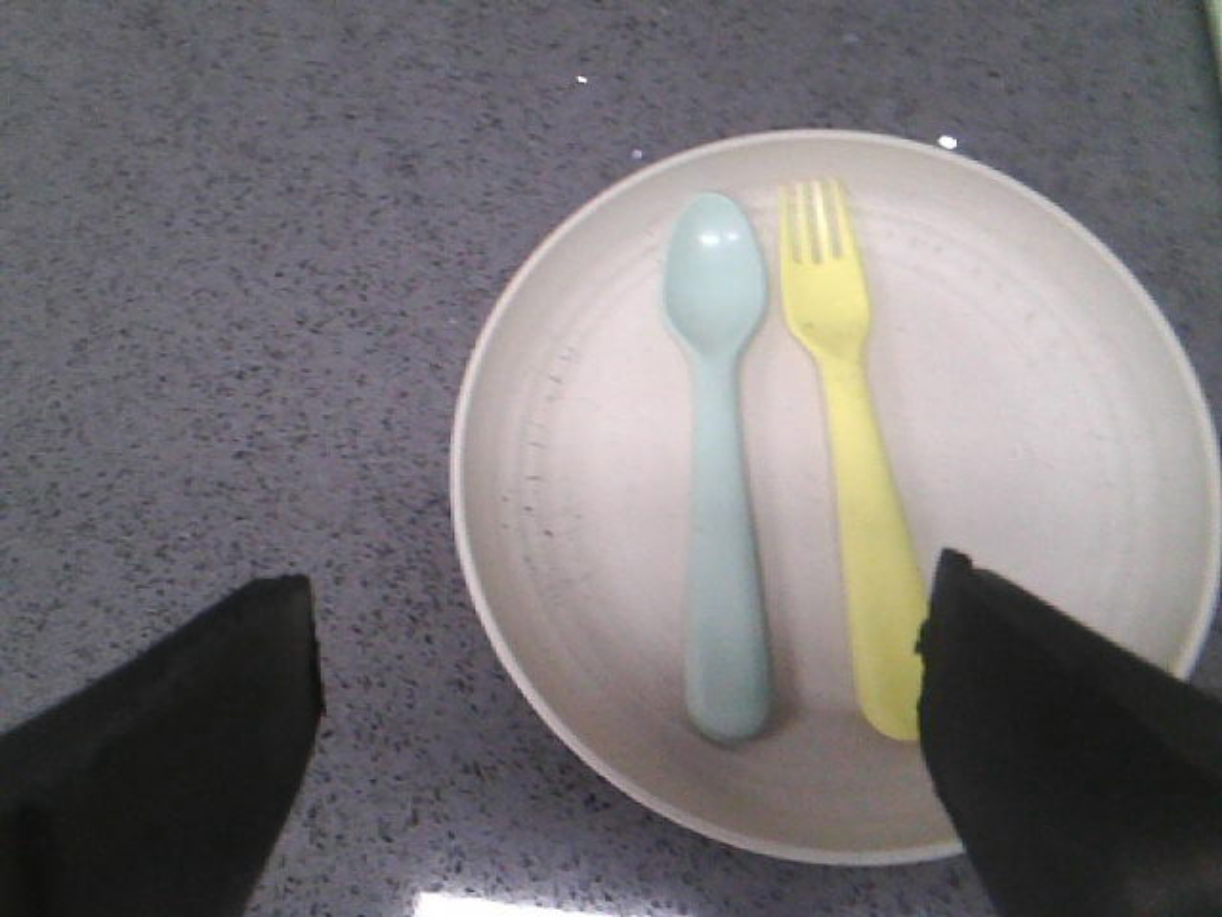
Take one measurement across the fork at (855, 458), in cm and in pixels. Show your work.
Actual span ~ 16.2 cm
Edge pixels: (804, 184), (909, 740)
Apparent span = sqrt((909 - 804)**2 + (740 - 184)**2) = 566 px
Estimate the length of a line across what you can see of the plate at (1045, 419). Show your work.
Actual span ~ 19.2 cm
Edge pixels: (538, 710), (1116, 258)
Apparent span = sqrt((1116 - 538)**2 + (710 - 258)**2) = 734 px
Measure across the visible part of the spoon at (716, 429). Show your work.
Actual span ~ 15.9 cm
Edge pixels: (714, 195), (719, 740)
Apparent span = sqrt((719 - 714)**2 + (740 - 195)**2) = 545 px
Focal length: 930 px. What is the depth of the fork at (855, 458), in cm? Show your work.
Distance = focal length * actual span / apparent span = 930 * 16.2 / 566 = 26.6 cm
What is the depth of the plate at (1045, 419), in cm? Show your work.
Distance = focal length * actual span / apparent span = 930 * 19.2 / 734 = 24.3 cm
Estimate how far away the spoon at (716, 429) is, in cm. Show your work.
Distance = focal length * actual span / apparent span = 930 * 15.9 / 545 = 27.1 cm
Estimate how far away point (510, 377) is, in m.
0.279
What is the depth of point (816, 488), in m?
0.270
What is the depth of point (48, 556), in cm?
29.7
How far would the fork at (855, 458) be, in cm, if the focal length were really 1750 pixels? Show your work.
Distance = focal length * actual span / apparent span = 1750 * 16.2 / 566 = 50.1 cm
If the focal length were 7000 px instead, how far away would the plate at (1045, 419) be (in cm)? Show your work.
Distance = focal length * actual span / apparent span = 7000 * 19.2 / 734 = 183.1 cm
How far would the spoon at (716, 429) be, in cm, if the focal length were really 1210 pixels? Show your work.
Distance = focal length * actual span / apparent span = 1210 * 15.9 / 545 = 35.3 cm
